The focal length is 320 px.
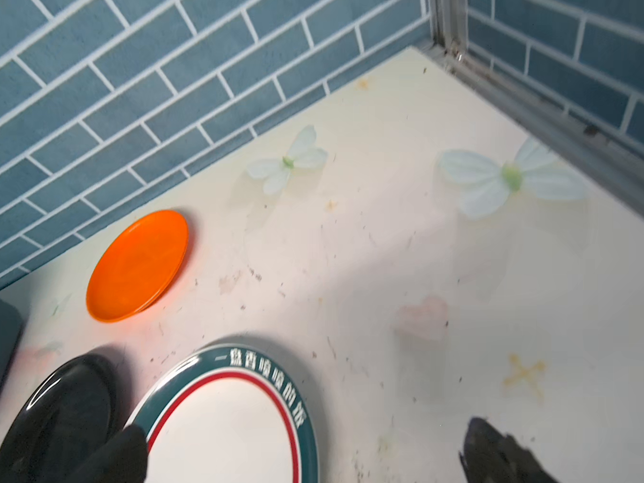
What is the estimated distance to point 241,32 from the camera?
0.42 meters

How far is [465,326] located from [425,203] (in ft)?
0.37

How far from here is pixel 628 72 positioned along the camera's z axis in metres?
0.29

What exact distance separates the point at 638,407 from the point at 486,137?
0.23 m

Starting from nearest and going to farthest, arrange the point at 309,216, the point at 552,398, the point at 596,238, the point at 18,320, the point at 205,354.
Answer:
the point at 552,398 < the point at 596,238 < the point at 205,354 < the point at 309,216 < the point at 18,320

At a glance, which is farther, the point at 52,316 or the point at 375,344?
the point at 52,316

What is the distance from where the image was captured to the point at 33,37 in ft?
1.16

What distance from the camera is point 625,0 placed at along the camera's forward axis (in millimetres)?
271

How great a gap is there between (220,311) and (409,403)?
19.3 cm

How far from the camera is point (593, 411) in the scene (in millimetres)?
187

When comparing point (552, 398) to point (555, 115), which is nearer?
point (552, 398)

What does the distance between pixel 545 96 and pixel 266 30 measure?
13.35 inches

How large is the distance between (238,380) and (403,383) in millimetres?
132

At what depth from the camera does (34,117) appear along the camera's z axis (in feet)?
1.32

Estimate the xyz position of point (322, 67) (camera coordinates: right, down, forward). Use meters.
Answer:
(-0.002, -0.234, 0.478)

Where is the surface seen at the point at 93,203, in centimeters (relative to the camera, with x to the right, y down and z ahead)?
(-37.2, -5.7, 50.1)

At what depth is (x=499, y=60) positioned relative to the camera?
1.402 ft

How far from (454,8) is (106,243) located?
587 mm

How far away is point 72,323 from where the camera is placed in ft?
1.29

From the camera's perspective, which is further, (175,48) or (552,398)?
(175,48)

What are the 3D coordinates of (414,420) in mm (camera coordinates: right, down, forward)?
(60, 110, 212)

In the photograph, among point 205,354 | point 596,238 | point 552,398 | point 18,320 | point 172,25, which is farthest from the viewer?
point 18,320

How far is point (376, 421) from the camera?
220 mm
